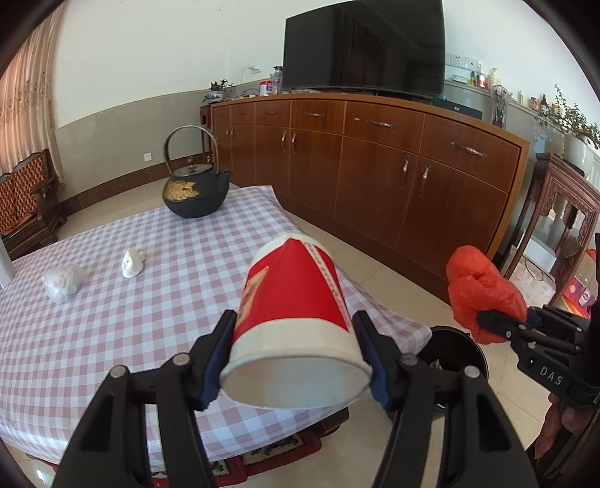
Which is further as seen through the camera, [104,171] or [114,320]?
[104,171]

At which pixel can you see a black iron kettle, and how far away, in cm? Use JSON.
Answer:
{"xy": [195, 192], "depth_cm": 39.0}

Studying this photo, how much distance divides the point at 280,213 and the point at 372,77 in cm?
107.1

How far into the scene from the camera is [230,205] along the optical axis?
0.487m

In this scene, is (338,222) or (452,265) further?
(338,222)

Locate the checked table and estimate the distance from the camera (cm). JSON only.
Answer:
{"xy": [113, 338], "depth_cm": 20.2}

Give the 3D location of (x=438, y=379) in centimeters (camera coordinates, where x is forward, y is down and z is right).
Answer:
(6.3, 4.6, 5.4)

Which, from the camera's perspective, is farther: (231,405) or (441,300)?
(441,300)

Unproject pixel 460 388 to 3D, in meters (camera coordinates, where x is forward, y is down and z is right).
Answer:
(0.054, 0.047, 0.059)

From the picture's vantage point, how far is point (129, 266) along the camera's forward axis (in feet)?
0.894

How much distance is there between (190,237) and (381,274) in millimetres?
873

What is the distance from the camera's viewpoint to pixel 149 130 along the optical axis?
1.815 metres

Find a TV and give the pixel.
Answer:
(364, 45)

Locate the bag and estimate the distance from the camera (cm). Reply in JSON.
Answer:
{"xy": [484, 289], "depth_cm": 13.0}

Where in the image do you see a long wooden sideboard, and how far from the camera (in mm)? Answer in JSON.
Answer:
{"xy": [394, 169], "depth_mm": 822}

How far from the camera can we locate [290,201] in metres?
1.424

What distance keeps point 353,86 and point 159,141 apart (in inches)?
81.22

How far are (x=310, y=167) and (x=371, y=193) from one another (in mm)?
391

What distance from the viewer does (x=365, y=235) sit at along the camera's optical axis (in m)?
1.081

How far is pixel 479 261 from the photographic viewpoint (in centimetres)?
15.5

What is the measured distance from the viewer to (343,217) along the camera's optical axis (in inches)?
45.00

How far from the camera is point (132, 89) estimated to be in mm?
1430
